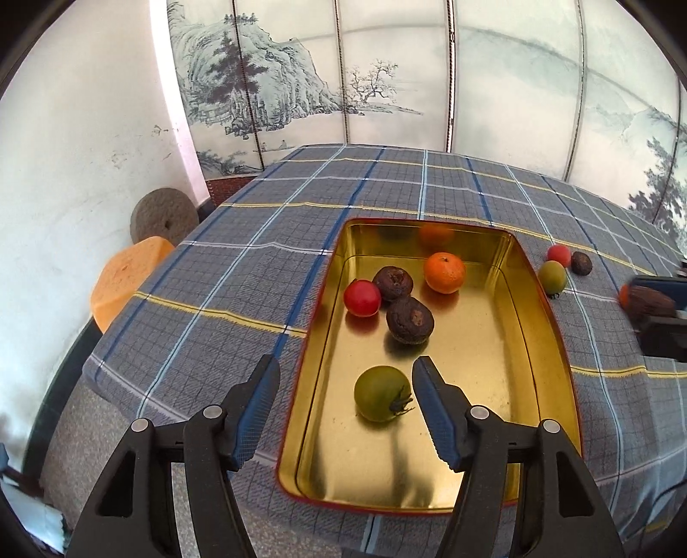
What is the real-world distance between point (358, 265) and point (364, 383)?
0.477 feet

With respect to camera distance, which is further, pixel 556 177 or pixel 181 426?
pixel 556 177

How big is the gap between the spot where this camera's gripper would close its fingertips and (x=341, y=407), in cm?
6.5

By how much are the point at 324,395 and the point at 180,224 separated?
1575mm

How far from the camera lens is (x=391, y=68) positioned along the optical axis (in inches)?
28.26

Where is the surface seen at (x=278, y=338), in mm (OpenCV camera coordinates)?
(-57, 41, 222)

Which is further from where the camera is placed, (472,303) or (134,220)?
(134,220)

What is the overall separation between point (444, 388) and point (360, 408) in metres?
0.083

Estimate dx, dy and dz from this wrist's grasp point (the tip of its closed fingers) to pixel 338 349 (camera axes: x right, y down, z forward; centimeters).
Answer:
(-0.5, 1.2, 7.8)

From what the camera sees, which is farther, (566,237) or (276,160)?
(276,160)

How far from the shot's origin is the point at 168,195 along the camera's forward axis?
1.221 m

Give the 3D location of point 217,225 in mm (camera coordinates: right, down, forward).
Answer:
(-198, -102, 371)

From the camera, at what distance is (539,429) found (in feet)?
0.199

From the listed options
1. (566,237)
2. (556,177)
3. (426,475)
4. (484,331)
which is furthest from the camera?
(556,177)

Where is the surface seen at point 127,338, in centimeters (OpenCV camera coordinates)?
(-25.2, 5.6, 22.6)

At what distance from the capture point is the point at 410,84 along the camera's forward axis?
722 mm

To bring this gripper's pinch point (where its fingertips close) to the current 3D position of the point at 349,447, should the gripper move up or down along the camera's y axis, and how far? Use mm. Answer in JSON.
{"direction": "down", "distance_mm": 69}

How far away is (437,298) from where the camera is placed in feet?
0.782

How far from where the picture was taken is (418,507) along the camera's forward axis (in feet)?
0.393

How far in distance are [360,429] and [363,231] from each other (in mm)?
181

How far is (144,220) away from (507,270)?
1575mm

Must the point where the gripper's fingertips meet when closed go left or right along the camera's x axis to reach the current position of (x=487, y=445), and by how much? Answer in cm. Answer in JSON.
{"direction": "right", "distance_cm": 4.1}

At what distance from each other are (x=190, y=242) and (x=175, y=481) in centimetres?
32.5

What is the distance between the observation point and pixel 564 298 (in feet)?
0.728

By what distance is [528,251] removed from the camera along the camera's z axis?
28.0 cm

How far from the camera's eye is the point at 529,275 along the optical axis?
191 millimetres

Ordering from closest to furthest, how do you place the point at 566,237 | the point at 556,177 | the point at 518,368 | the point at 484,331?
1. the point at 518,368
2. the point at 484,331
3. the point at 566,237
4. the point at 556,177
